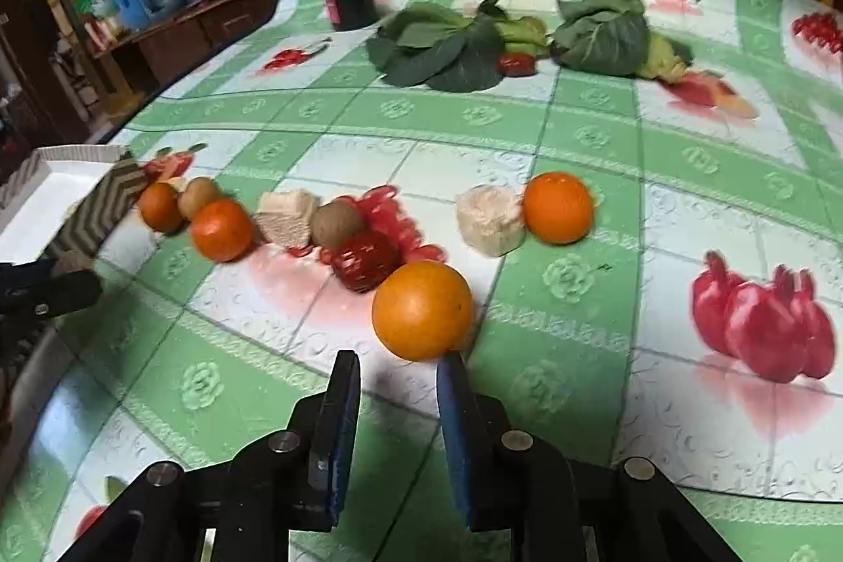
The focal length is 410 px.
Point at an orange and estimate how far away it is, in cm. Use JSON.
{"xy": [423, 309], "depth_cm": 12.2}
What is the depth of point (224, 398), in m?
0.148
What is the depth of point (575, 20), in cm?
25.2
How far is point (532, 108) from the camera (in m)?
0.229
